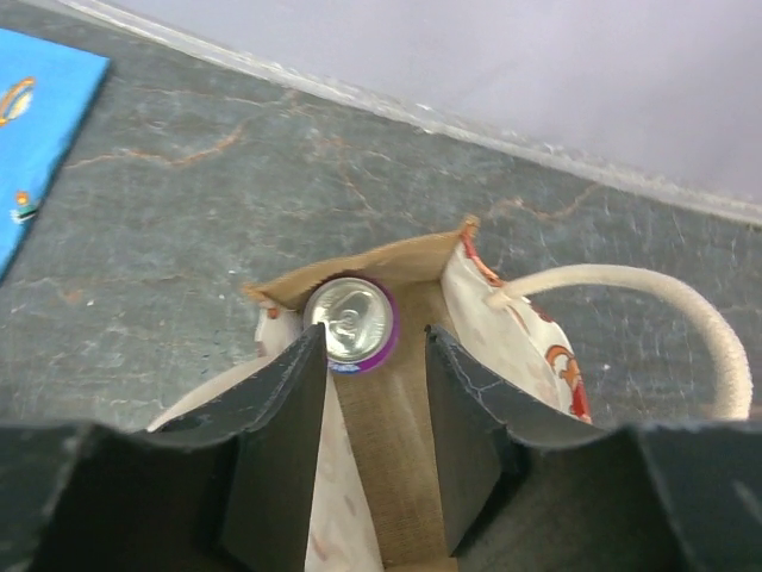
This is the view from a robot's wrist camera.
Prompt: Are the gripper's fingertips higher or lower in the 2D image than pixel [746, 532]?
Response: Higher.

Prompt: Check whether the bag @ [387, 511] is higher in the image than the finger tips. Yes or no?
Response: No.

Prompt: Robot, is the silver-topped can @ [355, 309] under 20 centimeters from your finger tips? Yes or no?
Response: Yes.

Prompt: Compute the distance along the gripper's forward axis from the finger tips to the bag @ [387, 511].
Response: ~0.012 meters.

